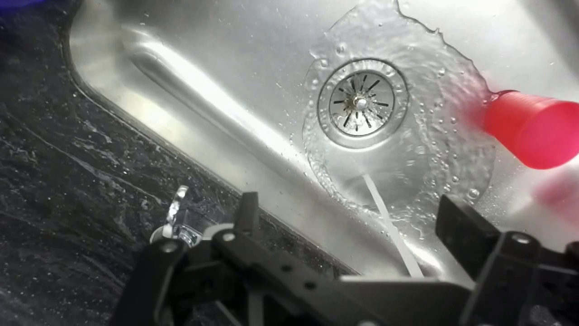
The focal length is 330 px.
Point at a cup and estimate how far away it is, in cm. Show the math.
Position in the image: (533, 127)
Endpoints: (522, 163), (535, 96)
Apparent size = √((535 − 522)² + (163 − 96)²) = 68 px
Physical size ≈ 7.7 cm
Distance = focal length × physical size ÷ apparent size = 330 × 7.7 ÷ 68 = 37.4 cm
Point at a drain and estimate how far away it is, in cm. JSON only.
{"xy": [360, 103], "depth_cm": 40.4}
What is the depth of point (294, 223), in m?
0.34
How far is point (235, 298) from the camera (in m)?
0.12
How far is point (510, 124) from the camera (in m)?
0.37
